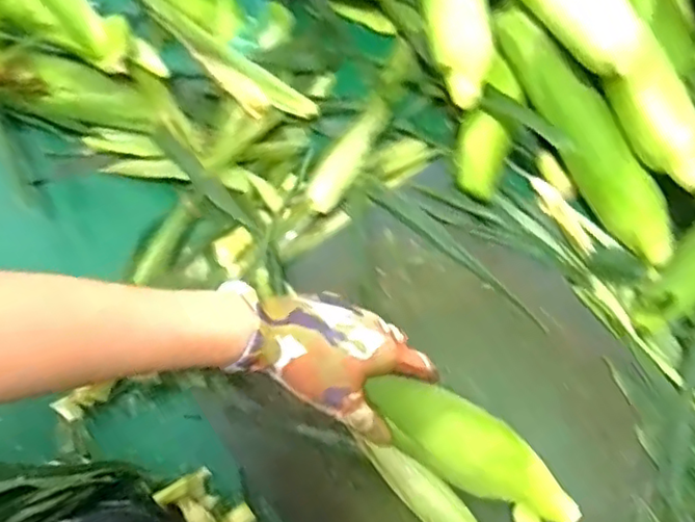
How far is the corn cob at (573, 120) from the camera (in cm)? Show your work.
Edges: (505, 8), (664, 261)
Actual size ≈ 25.3 cm
Size in pixels = √((664 − 505)² + (261 − 8)²) = 299 px
Focal length ≈ 650 px
Distance from the camera = focal length × actual size ÷ size in pixels = 650 × 25.3 ÷ 299 = 55.0 cm
